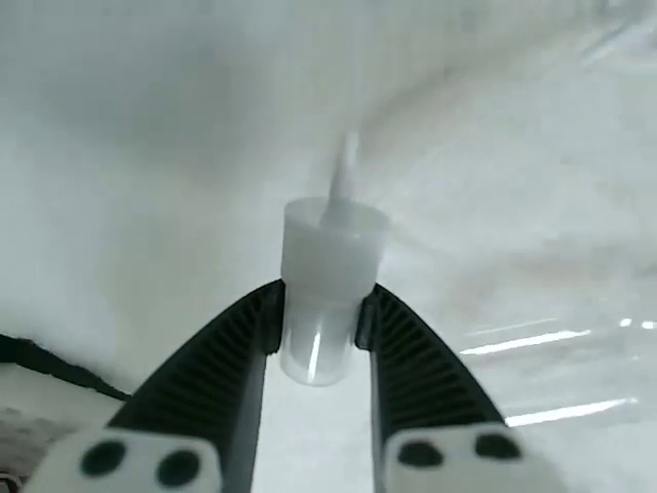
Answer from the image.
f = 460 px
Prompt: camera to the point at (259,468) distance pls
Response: Approximately 200 mm.

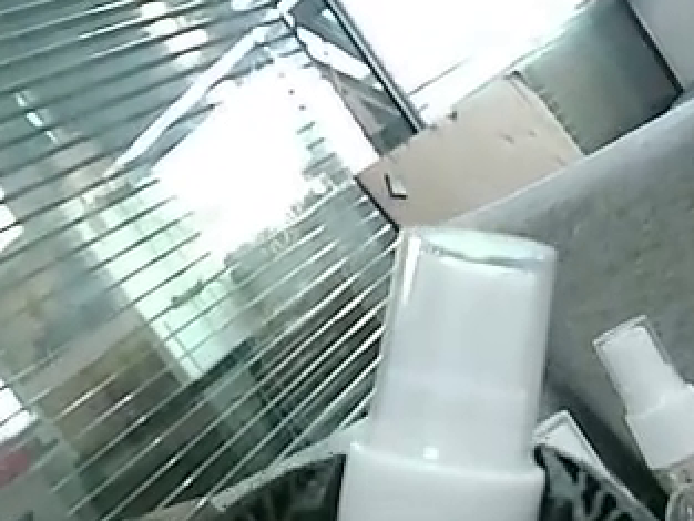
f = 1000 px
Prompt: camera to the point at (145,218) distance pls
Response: Approximately 1025 mm.

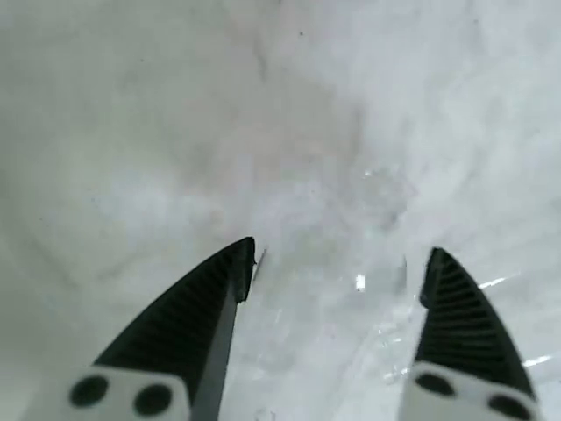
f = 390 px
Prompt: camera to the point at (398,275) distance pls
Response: Approximately 151 mm.

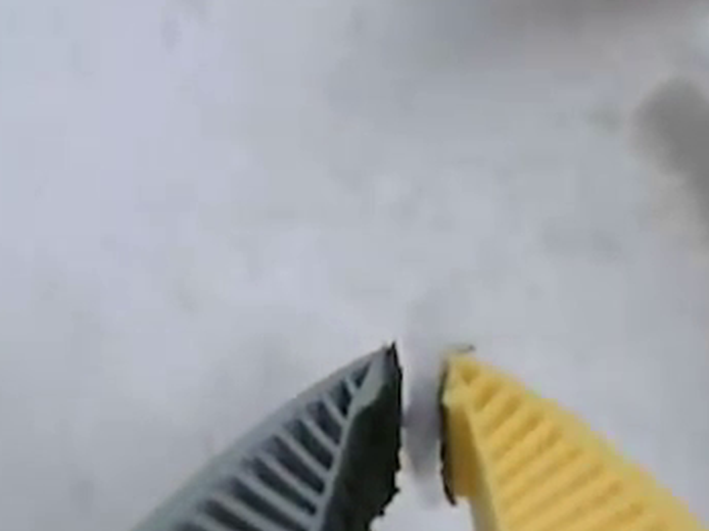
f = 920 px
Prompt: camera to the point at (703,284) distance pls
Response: Approximately 180 mm.

